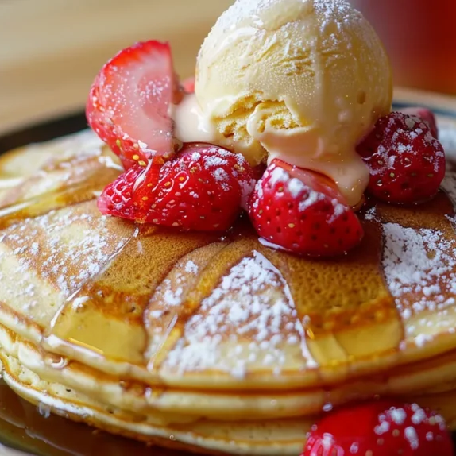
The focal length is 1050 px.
(1) What is the length of the strawberry at [183, 189] at its widest or tallest, whichever is longer?
Solution: About 35 mm
